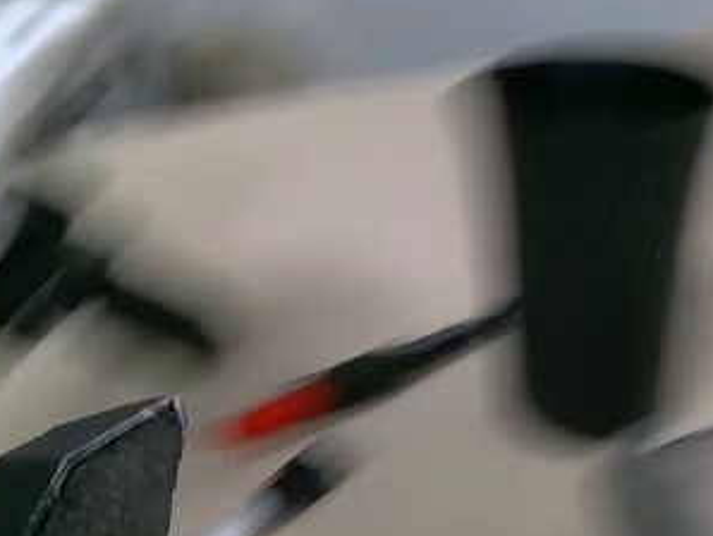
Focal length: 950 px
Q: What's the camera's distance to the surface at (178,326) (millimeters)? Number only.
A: 304
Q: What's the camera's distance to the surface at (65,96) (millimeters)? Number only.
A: 258
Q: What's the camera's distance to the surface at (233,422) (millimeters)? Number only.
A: 324
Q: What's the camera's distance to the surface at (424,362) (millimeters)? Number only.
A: 343
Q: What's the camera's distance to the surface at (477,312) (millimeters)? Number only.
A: 370
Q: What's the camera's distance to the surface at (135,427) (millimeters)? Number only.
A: 86
